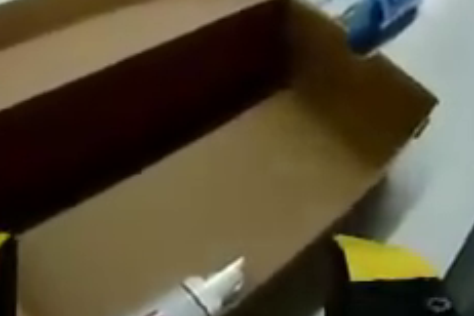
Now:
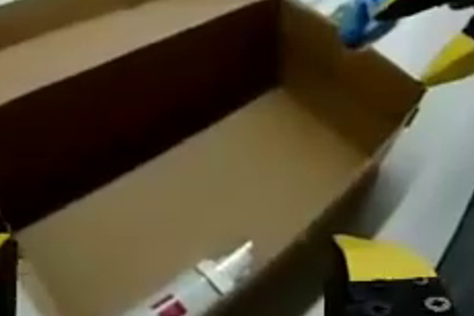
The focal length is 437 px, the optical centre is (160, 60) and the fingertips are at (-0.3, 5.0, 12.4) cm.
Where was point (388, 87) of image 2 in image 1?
[397, 97]
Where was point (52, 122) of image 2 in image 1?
[43, 131]
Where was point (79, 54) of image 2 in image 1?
[78, 57]
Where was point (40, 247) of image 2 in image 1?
[28, 256]
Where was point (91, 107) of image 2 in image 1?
[84, 115]
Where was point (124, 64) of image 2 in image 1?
[124, 69]
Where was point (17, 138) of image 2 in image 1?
[7, 148]
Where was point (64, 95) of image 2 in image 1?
[61, 100]
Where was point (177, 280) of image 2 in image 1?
[162, 297]
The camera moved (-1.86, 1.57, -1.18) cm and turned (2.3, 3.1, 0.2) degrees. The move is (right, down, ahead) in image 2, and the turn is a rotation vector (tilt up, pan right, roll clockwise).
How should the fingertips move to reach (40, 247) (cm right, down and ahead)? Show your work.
Match in image 1: (28, 256)
Lens distortion: large, but it mostly cancels out here
Corrected for the turn = (28, 256) rotated by (-2.3, -3.1, -0.2) degrees = (0, 282)
Shift in x = 0 − 40 = -40 px
Pixels from centre = 0 − 160 = -160 px
Depth = (focal length × move right − pixels from centre × move ahead) ÷ shift = (437 × (-1.86) − (-160) × (-1.18)) ÷ (-40) = (-812.82 − 188.8) ÷ (-40) = -1001.62 ÷ (-40) = 25.0 cm
Right of the camera ≈ -7.6 cm
Down from the camera ≈ 11.8 cm
Offset = (right, down, depth) − fingertips = (-7.6, 11.8, 25.0) − (-0.3, 5.0, 12.4) = (-7.3, 6.8, 12.6) cm
Would the fingertips close on that exact spot? no
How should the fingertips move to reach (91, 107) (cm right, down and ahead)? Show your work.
Match in image 1: (84, 115)
Lens distortion: small
Corrected for the turn = (84, 115) rotated by (-2.3, -3.1, -0.2) degrees = (59, 134)
Shift in x = 59 − 91 = -32 px
Pixels from centre = 59 − 160 = -101 px
Depth = (focal length × move right − pixels from centre × move ahead) ÷ shift = (437 × (-1.86) − (-101) × (-1.18)) ÷ (-32) = (-812.82 − 119.18) ÷ (-32) = -932 ÷ (-32) = 29.1 cm
Right of the camera = (x − centre x) × depth ÷ focal length = (91 − 160) × 29.1 ÷ 437 = -4.6 cm
Down from the camera = (y − centre y) × depth ÷ focal length = (107 − 60) × 29.1 ÷ 437 = 3.1 cm
Offset = (right, down, depth) − fingertips = (-4.6, 3.1, 29.1) − (-0.3, 5.0, 12.4) = (-4.3, -1.9, 16.7) cm
Would the fingertips close on that exact spot? no
